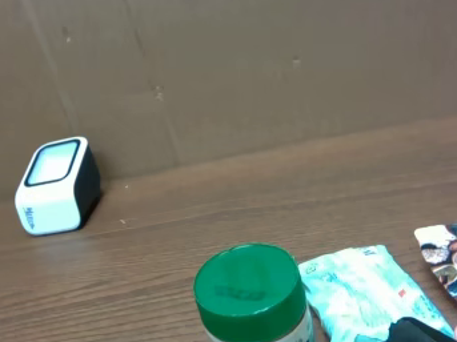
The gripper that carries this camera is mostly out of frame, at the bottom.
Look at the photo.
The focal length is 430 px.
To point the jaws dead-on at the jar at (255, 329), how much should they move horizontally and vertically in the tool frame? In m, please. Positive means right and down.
0.040, 0.104
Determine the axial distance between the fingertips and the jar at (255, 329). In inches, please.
4.4
